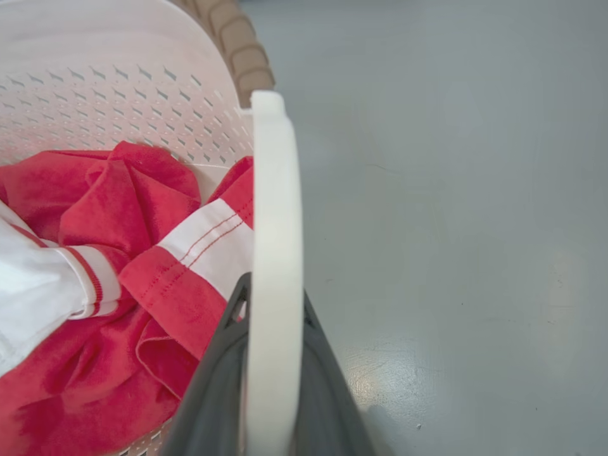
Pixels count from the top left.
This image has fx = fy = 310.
[request] How far into the scene is the surface at (15, 431), counting from the camera? Give it in millimeters. Use a full sentence.
[reply] The photo places the surface at (15, 431) at a depth of 122 mm.
[request] What's the z-distance of the surface at (442, 244) from the camera? Give it in millimeters. Use a full sentence.
[reply] The depth of the surface at (442, 244) is 210 mm.
[request] the depth at the surface at (600, 363)? Give it in millimeters. Use a full sentence.
[reply] From the lens, the surface at (600, 363) is about 201 mm away.
